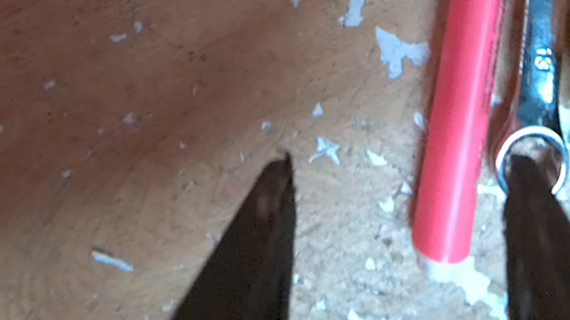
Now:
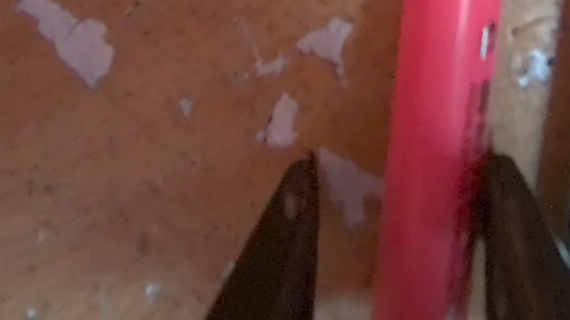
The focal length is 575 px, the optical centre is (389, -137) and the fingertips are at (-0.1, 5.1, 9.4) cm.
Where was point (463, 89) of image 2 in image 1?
out of view
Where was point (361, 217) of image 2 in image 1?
[400, 71]
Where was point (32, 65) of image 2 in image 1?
out of view
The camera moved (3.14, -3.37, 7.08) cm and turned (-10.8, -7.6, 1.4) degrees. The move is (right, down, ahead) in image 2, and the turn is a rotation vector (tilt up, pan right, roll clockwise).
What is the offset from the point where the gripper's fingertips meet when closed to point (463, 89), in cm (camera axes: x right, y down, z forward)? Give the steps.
Match in image 1: out of view, so can't triangulate
Depth ≈ 8.4 cm
Right of the camera ≈ 1.1 cm
Down from the camera ≈ 3.1 cm
Offset = (right, down, depth) − fingertips = (1.1, 3.1, 8.4) − (-0.1, 5.1, 9.4) = (1.2, -2.0, -1.0) cm
Between the fingers? no
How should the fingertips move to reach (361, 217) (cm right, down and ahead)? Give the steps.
Match in image 1: (400, 71)
Lens distortion: small
Corrected for the turn = (400, 71) rotated by (10.8, 7.6, -1.4) degrees = (478, -45)
Shift in y = -45 − 217 = -262 px
Pixels from centre = -45 − (-137) = 92 px
Depth = (focal length × move down − pixels from centre × move ahead) / shift = (575 × (-3.37) − 92 × 7.08) / (-262) = (-1937.75 − 651.36) / (-262) = -2589.11 / (-262) = 9.9 cm
Right of the camera ≈ -0.5 cm
Down from the camera ≈ 5.7 cm
Offset = (right, down, depth) − fingertips = (-0.5, 5.7, 9.9) − (-0.1, 5.1, 9.4) = (-0.4, 0.6, 0.5) cm
Between the fingers? yes
